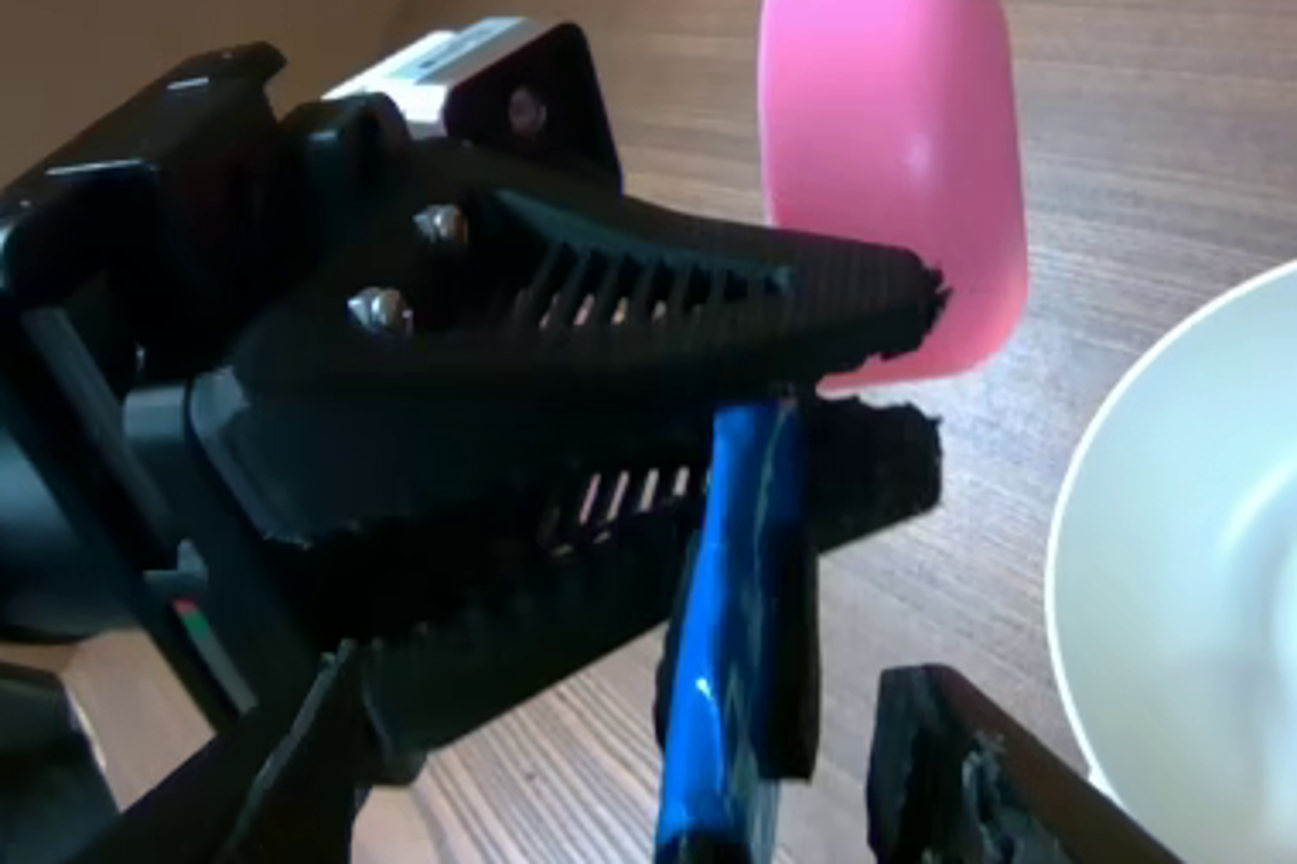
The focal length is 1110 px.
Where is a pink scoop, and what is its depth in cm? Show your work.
Location: (885, 32)
Edges: (766, 172), (1015, 150)
Size in pixels = sqrt((1015 - 766)**2 + (172 - 150)**2) = 250 px
True size ~ 3.6 cm
Depth = focal length * true size / size in pixels = 1110 * 3.6 / 250 = 16.0 cm
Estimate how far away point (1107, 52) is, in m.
0.45
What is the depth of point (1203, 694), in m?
0.29
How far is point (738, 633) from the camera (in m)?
0.10
